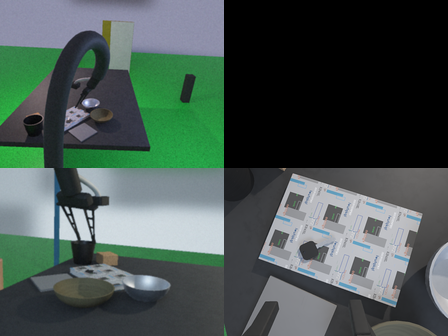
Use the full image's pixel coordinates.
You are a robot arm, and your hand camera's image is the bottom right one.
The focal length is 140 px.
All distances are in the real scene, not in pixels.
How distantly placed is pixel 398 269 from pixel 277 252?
0.549ft

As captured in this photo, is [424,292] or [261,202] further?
[261,202]

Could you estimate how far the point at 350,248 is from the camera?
191 mm

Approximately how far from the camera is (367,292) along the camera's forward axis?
0.184 m

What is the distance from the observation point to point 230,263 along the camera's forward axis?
0.208m

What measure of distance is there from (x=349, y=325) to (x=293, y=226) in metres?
0.160

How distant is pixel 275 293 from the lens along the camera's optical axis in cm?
19.6

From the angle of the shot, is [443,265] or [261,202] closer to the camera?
[443,265]

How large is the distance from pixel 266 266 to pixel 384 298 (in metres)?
0.174

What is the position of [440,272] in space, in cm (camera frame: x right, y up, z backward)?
(14.7, -2.9, -19.5)

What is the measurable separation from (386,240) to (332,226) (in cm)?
7.6

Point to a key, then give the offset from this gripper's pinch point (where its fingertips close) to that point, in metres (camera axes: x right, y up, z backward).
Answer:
(313, 248), offset (-0.017, 0.038, -0.100)

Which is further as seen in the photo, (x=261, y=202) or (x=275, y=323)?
(x=261, y=202)

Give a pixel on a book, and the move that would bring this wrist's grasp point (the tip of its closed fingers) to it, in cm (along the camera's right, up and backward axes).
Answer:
(358, 233), offset (4.5, 5.9, -10.4)

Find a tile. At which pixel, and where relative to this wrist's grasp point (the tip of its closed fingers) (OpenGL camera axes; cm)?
(294, 310), offset (-4.3, -4.8, -10.4)

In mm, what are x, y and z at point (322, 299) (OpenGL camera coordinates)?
(-19, -67, -194)

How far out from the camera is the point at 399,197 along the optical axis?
21.3 centimetres

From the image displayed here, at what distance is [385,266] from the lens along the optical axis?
0.187m

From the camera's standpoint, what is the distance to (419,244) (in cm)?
20.4

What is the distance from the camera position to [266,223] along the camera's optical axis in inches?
8.41
